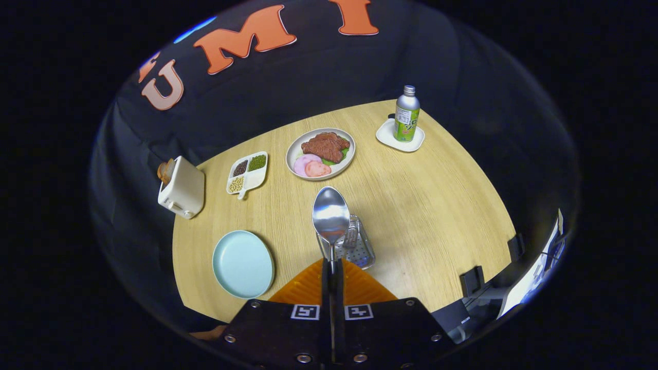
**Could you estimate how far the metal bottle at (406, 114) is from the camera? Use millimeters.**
357

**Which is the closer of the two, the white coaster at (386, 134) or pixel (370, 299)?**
pixel (370, 299)

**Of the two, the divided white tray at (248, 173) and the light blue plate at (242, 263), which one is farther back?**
divided white tray

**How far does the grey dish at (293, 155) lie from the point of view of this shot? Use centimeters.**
51.1

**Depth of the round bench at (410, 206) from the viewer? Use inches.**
13.7

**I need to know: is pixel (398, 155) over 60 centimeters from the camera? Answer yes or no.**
No

